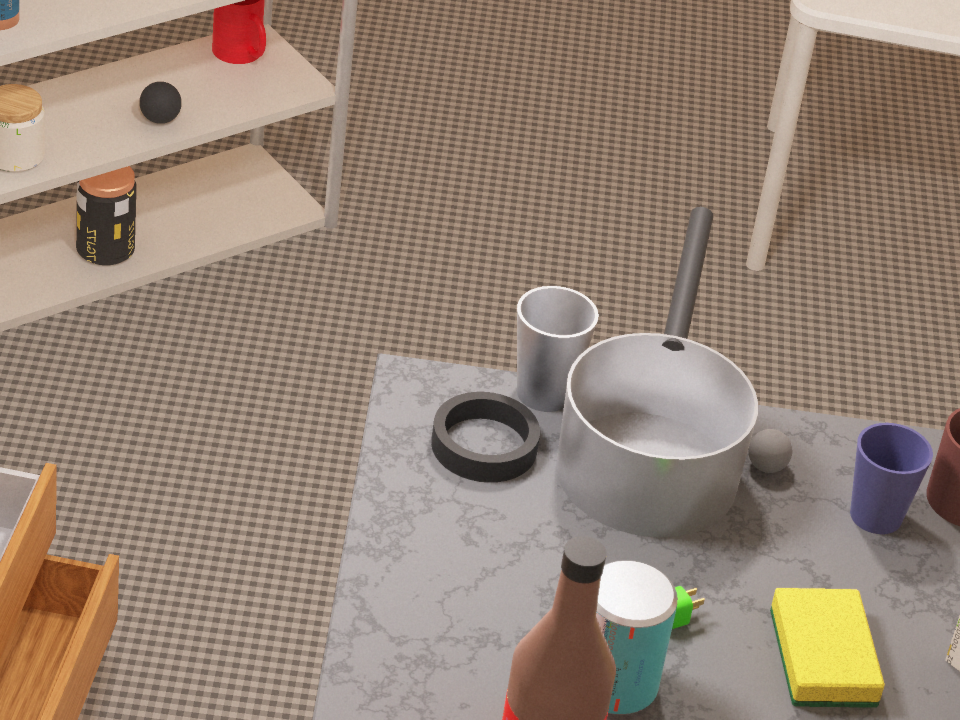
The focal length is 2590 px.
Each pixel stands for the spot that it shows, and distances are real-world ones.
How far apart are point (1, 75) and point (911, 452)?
7.111ft

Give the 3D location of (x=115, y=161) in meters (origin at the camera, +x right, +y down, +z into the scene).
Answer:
(-0.498, -0.271, 3.530)

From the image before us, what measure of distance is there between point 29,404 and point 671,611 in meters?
1.63

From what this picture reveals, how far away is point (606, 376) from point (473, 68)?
1.94 metres

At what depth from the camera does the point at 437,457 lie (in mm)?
2318

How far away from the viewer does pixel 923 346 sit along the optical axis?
3.79 m

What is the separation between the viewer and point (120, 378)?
3.54m

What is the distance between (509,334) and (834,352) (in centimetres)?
47.6

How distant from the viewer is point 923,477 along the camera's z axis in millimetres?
2274

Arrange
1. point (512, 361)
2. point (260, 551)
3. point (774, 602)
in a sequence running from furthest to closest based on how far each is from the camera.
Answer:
point (512, 361) → point (260, 551) → point (774, 602)

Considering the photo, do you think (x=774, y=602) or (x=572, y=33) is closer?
(x=774, y=602)

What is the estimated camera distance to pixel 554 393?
236.9 centimetres

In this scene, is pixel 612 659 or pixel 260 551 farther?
pixel 260 551

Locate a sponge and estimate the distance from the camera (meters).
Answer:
(826, 648), 2.150 meters

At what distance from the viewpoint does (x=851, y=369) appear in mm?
3730

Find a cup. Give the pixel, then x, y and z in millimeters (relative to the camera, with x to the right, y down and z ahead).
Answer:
(550,343), at (63, -15, 2322)

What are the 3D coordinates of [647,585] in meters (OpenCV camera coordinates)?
(0.134, 0.180, 2.066)

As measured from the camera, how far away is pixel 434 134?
4.07 meters

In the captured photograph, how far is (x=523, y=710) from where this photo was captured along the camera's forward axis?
1.88 meters
